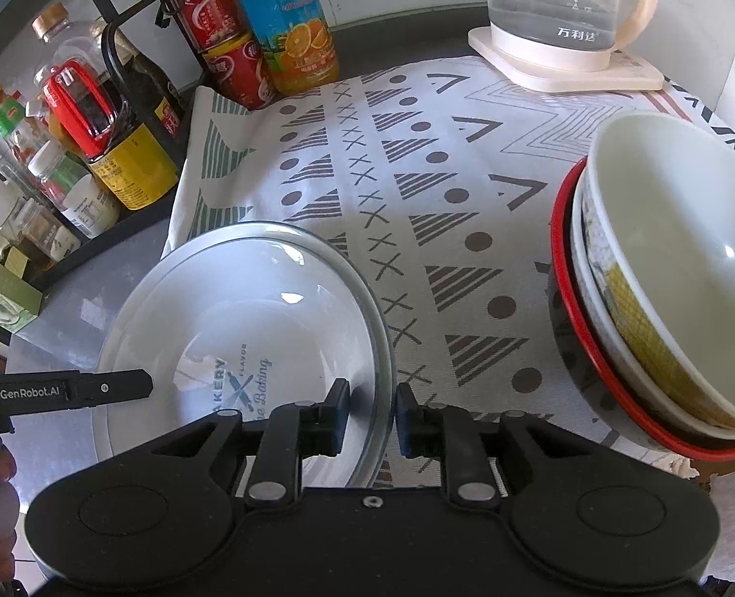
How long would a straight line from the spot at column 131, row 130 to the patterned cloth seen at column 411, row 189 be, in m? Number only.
0.256
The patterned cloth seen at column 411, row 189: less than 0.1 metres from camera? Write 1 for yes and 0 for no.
0
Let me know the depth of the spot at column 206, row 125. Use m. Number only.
0.303
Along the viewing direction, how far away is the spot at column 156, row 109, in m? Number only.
0.255
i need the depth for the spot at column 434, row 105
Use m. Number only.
0.311
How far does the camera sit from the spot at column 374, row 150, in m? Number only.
0.296
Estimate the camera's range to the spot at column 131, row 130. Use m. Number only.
0.241
